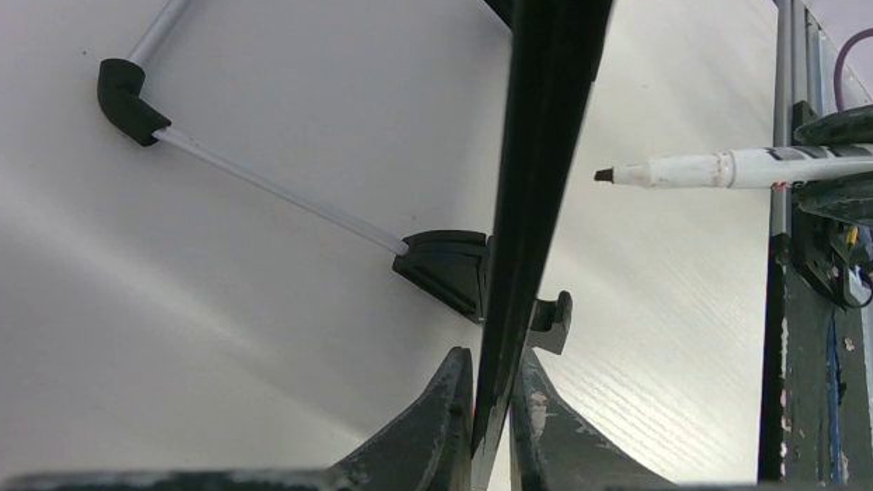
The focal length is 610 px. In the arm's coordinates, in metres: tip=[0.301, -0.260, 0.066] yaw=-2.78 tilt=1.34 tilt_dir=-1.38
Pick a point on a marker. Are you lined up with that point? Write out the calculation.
Marker: at (750, 169)
Where the gripper would land if it went straight down: (381, 402)
Gap right in the picture: about 0.042 m
Gap up in the picture: about 0.043 m
Picture right, in the arm's axes = (cos(yaw), sin(yaw)) = (cos(-2.78), sin(-2.78)) = (-0.935, -0.354)
Picture up, in the arm's axes = (-sin(yaw), cos(yaw)) = (0.354, -0.935)
Move = gap right * picture right + gap up * picture up = 0.042 * (-0.935, -0.354) + 0.043 * (0.354, -0.935) = (-0.024, -0.055) m
New position = tip + move = (0.301, -0.260) + (-0.024, -0.055) = (0.277, -0.315) m
Distance to move = sqrt((-0.024)^2 + (-0.055)^2) = 0.060 m
Lined up (within 0.02 m)? 0.060 >= 0.02, so no
